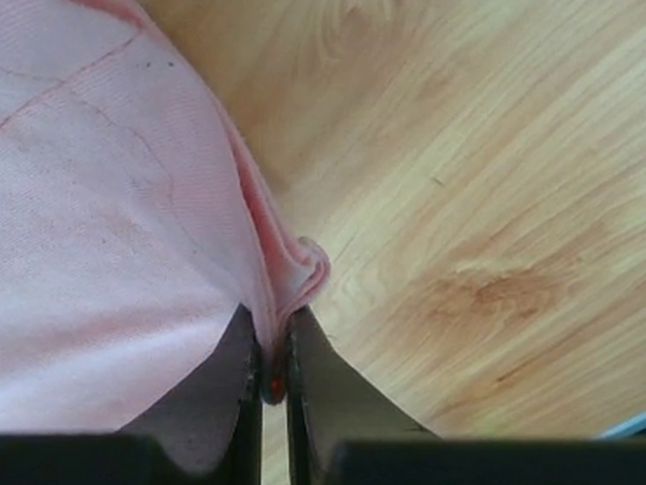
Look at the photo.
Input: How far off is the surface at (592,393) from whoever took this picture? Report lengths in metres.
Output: 0.245 metres, roughly.
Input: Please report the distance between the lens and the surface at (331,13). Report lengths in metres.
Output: It's about 0.118 metres away.
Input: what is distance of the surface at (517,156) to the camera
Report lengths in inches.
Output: Its depth is about 6.0 inches.
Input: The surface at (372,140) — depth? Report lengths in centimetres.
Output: Roughly 14.2 centimetres from the viewpoint.
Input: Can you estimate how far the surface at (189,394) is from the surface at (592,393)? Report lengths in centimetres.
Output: Just about 19.3 centimetres.
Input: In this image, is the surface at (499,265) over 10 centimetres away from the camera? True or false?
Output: true
